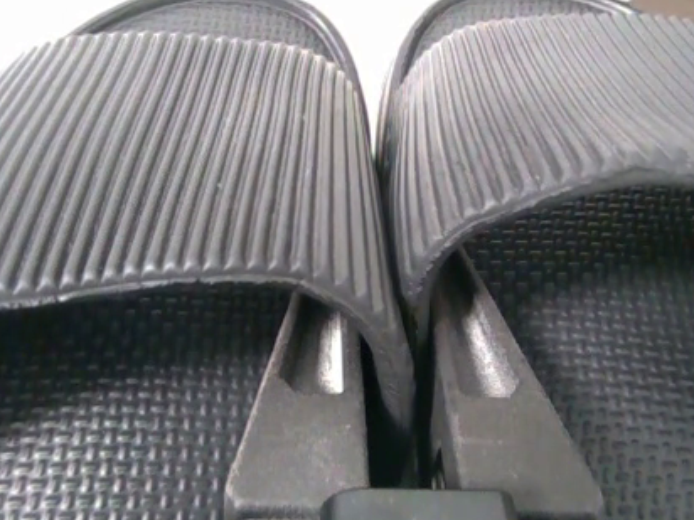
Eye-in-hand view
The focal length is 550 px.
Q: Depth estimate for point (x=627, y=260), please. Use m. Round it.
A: 0.12 m.
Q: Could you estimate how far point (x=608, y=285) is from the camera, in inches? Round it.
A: 5 in.
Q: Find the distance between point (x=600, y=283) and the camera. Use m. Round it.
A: 0.12 m.
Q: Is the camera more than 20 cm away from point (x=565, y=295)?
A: No.
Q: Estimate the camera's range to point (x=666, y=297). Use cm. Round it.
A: 12 cm.
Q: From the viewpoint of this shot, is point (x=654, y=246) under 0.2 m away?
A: Yes.
